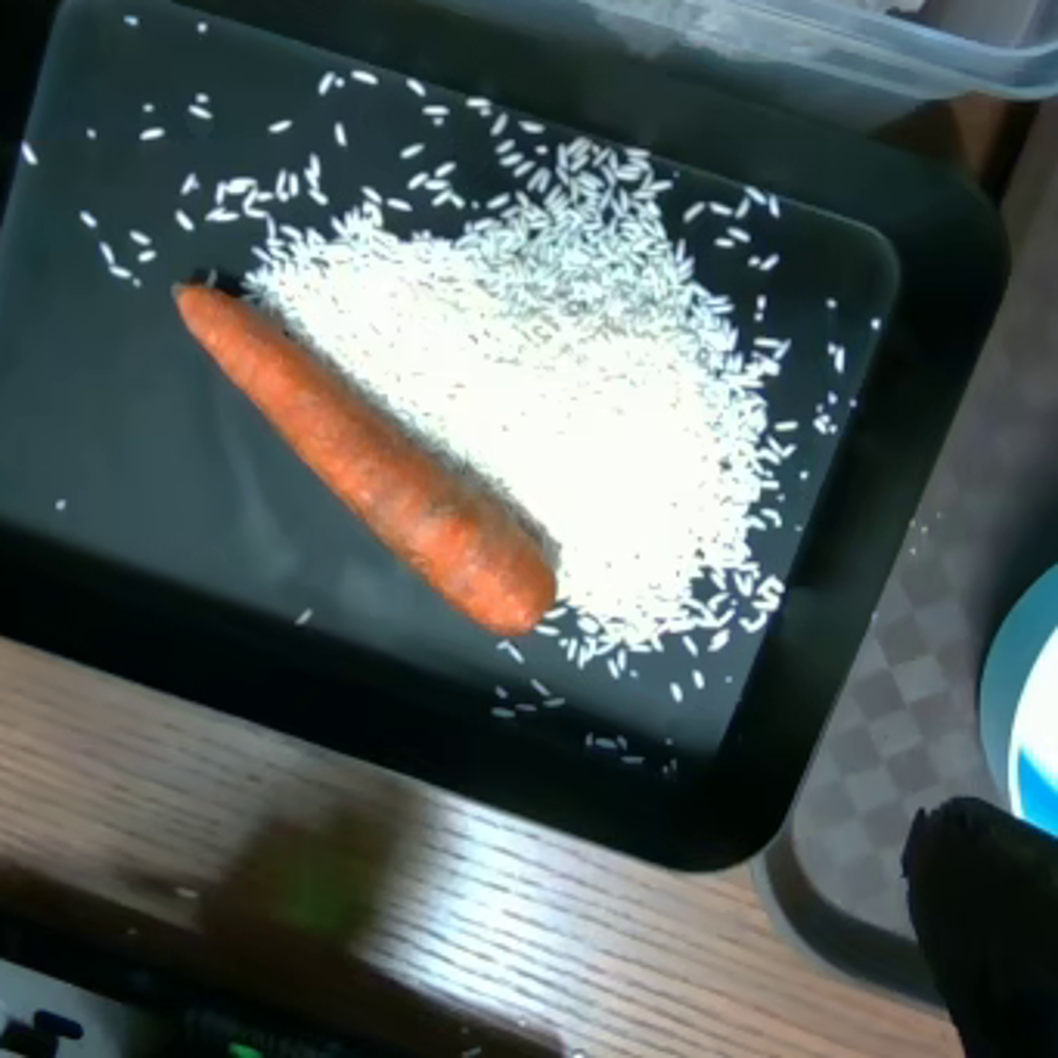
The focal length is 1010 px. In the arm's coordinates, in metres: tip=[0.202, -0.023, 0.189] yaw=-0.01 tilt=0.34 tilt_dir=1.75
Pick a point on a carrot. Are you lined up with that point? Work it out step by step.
Carrot: pixel (457, 535)
Where the gripper would land: (467, 554)
Offset right in the picture ≈ -0.003 m
Offset up in the picture ≈ 0.005 m
Picture right, in the arm's axes = (cos(yaw), sin(yaw)) = (cos(-0.01), sin(-0.01)) = (1.000, -0.010)
Picture up, in the arm's axes = (-sin(yaw), cos(yaw)) = (0.010, 1.000)
Move = offset right * picture right + offset up * picture up = -0.003 * (1.000, -0.010) + 0.005 * (0.010, 1.000) = (-0.003, 0.005) m
New position = tip + move = (0.202, -0.023) + (-0.003, 0.005) = (0.199, -0.018) m
Distance to move = sqrt((-0.003)^2 + 0.005^2) = 0.006 m
Lined up (within 0.02 m)? 0.006 < 0.02, so yes
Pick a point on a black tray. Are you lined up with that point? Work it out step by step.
Black tray: pixel (85, 575)
Where the gripper would land: (467, 554)
Offset right in the picture ≈ -0.117 m
Offset up in the picture ≈ -0.015 m
Picture right, in the arm's axes = (cos(yaw), sin(yaw)) = (cos(-0.01), sin(-0.01)) = (1.000, -0.010)
Picture up, in the arm's axes = (-sin(yaw), cos(yaw)) = (0.010, 1.000)
Move = offset right * picture right + offset up * picture up = -0.117 * (1.000, -0.010) + (-0.015) * (0.010, 1.000) = (-0.117, -0.014) m
New position = tip + move = (0.202, -0.023) + (-0.117, -0.014) = (0.085, -0.037) m
Distance to move = sqrt((-0.117)^2 + (-0.014)^2) = 0.118 m
Lined up (within 0.02 m)? 0.118 >= 0.02, so no
